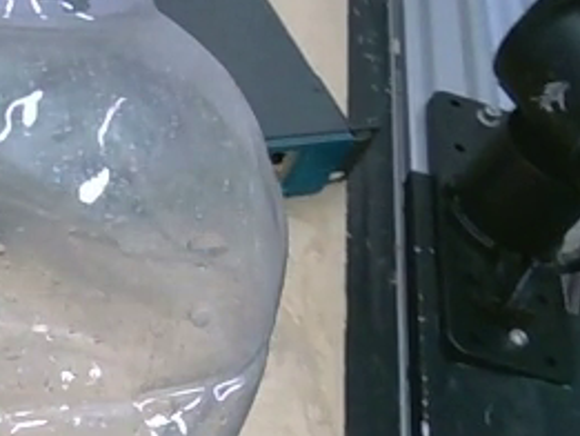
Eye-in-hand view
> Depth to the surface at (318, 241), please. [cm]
52.2
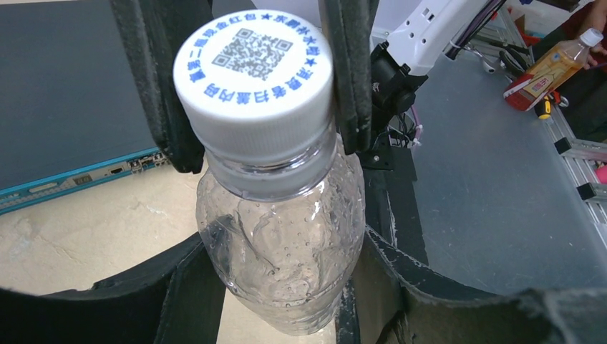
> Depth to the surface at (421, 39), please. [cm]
38.8
